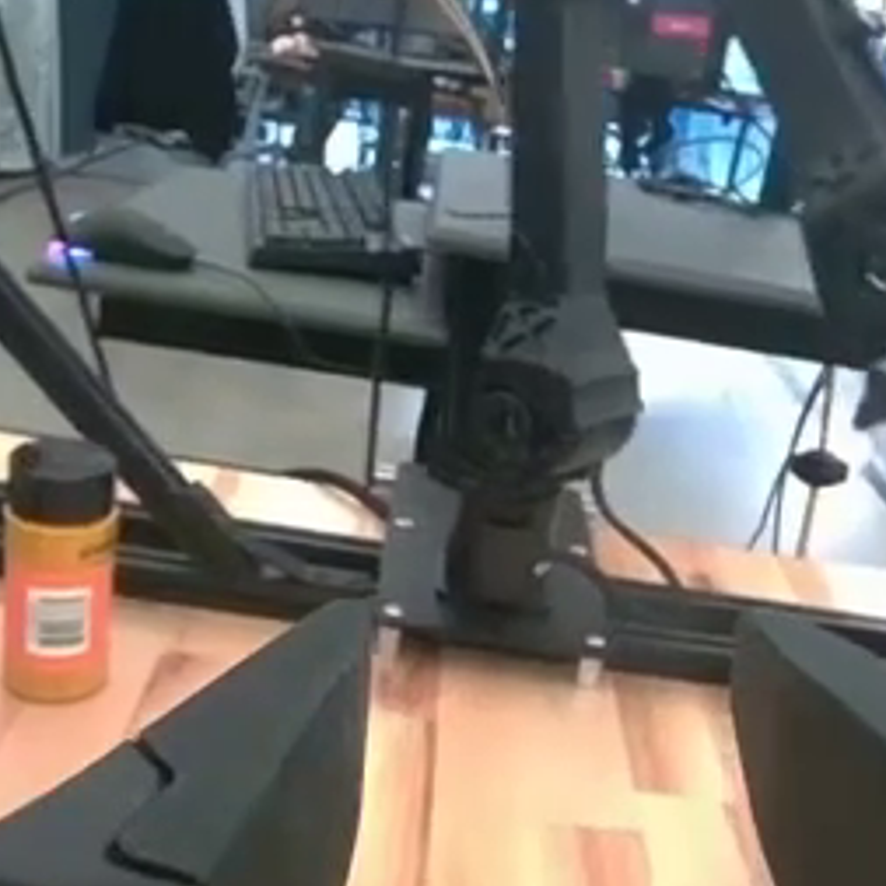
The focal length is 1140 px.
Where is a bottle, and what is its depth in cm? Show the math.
Position in the image: (61, 502)
Edge pixels: (61, 443), (61, 702)
Apparent size = 702 − 443 = 259 px
Actual size ≈ 11.6 cm
Depth = focal length × actual size / apparent size = 1140 × 11.6 / 259 = 51.1 cm
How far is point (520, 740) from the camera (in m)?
0.540
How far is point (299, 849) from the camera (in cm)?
8.0
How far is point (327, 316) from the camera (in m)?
0.941
